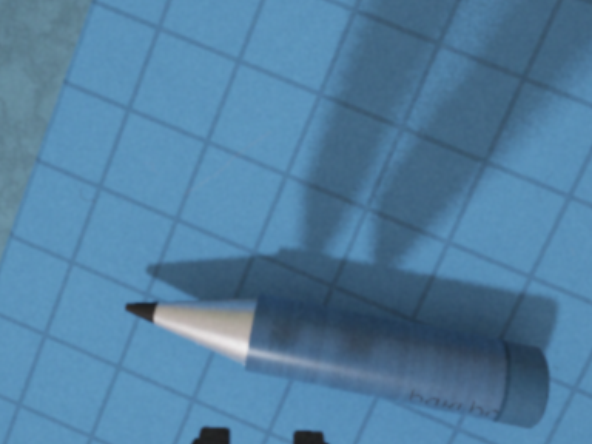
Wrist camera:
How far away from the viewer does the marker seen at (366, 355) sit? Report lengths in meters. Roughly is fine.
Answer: 0.15
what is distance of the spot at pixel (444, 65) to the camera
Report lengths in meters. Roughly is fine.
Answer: 0.16
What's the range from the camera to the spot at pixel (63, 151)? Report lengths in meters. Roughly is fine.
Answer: 0.17
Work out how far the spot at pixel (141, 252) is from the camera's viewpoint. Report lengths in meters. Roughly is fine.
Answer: 0.17
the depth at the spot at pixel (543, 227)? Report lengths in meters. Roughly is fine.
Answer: 0.16
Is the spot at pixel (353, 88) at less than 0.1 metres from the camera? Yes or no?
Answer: No
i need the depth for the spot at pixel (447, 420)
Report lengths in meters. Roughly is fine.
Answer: 0.17
